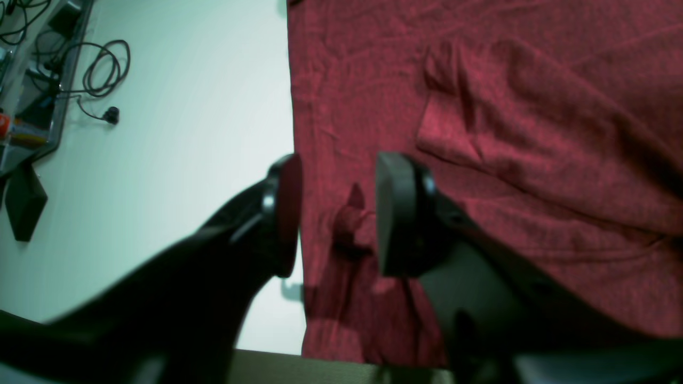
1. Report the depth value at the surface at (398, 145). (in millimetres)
209 millimetres
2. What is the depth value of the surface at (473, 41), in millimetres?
201 millimetres
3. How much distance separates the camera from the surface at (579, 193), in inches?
6.2 inches
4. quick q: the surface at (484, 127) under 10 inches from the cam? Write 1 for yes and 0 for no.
1
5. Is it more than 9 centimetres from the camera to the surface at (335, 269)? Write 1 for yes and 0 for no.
1
